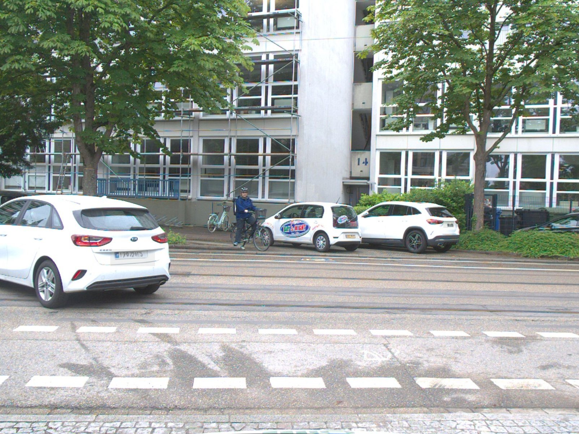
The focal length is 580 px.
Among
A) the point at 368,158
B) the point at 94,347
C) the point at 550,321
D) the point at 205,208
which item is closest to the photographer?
the point at 94,347

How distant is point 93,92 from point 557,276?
15.0 m

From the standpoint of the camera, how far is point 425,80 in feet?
67.1

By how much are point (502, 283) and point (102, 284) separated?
783 cm

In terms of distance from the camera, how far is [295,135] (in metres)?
26.8

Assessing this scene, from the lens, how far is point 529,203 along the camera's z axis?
31.4 metres

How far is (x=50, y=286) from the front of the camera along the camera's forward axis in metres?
7.76

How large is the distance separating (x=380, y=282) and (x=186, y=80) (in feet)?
40.9

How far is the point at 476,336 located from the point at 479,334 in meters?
0.10

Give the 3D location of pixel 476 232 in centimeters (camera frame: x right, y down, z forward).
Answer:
(659, 50, 2074)

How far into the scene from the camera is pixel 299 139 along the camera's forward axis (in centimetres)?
2668

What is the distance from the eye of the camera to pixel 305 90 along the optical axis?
87.1ft

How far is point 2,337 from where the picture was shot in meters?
6.41

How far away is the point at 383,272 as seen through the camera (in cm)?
1268

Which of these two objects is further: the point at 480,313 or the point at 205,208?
the point at 205,208

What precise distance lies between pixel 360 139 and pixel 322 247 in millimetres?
20418

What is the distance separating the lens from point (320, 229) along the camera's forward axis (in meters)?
18.0

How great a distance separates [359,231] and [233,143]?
11.4m

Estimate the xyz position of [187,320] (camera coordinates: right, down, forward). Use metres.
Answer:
(-1.33, 1.29, 7.56)

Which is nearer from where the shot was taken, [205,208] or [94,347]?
[94,347]

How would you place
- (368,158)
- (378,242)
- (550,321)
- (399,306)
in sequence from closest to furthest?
(550,321) → (399,306) → (378,242) → (368,158)

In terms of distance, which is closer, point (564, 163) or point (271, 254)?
point (271, 254)

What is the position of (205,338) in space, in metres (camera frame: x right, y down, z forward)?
(-0.97, 1.34, 6.74)
